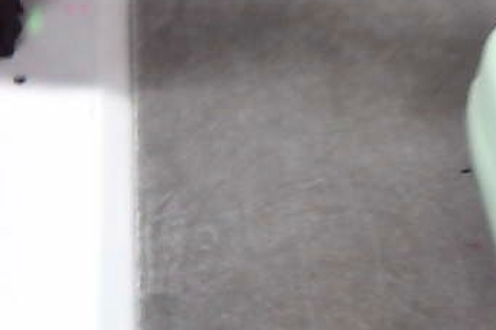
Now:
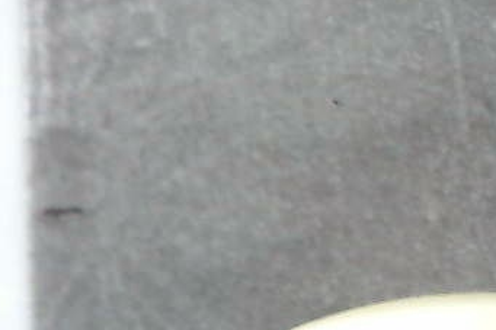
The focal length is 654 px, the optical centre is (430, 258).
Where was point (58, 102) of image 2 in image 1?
[157, 280]
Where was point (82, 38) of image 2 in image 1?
[171, 246]
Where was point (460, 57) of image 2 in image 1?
[379, 250]
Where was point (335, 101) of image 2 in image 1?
[311, 274]
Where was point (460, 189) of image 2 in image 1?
[380, 319]
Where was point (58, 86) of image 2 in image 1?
[157, 271]
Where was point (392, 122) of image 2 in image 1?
[342, 285]
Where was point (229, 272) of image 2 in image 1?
out of view
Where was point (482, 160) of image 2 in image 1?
[391, 304]
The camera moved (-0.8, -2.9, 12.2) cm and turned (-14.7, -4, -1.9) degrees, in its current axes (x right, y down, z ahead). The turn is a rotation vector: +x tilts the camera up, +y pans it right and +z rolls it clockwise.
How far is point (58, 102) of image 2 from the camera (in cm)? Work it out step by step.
Same point in image 1: (157, 280)
Lens distortion: small
Corrected for the turn = (157, 280) rotated by (14.7, 4, 1.9) degrees = (205, 103)
Disparity in x = 205 - 58 = 147 px
Pixels from centre = 205 - 430 = -225 px
Depth = (focal length · move right - pixels from centre · move ahead) / disparity = (654 · (-0.8) - (-225) · 12.2) / 147 = (-523.2 - (-2745)) / 147 = 2221.8 / 147 = 15.1 cm
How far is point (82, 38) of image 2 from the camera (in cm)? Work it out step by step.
Same point in image 1: (171, 246)
Lens distortion: small
Corrected for the turn = (171, 246) rotated by (14.7, 4, 1.9) degrees = (217, 68)
Disparity in x = 217 - 82 = 135 px
Pixels from centre = 217 - 430 = -213 px
Depth = (focal length · move right - pixels from centre · move ahead) / disparity = (654 · (-0.8) - (-213) · 12.2) / 135 = (-523.2 - (-2598.6)) / 135 = 2075.4 / 135 = 15.4 cm
